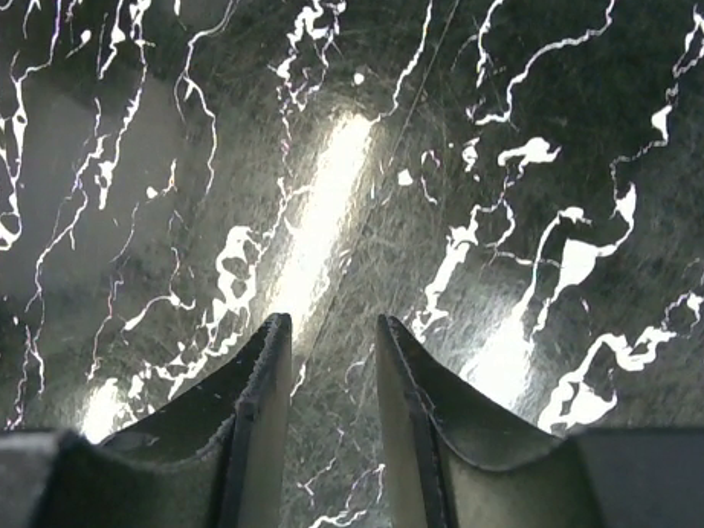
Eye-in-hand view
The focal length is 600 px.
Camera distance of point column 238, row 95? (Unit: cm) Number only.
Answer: 28.4
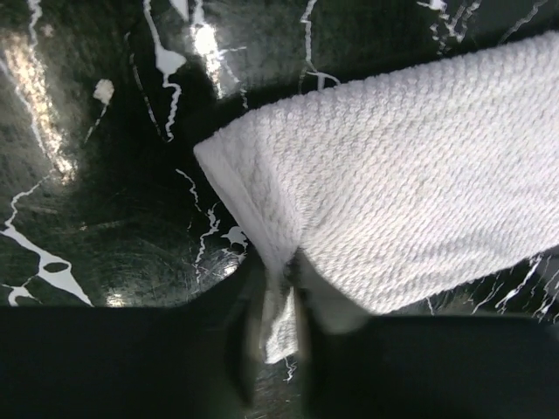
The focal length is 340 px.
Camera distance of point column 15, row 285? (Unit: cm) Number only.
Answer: 11.9
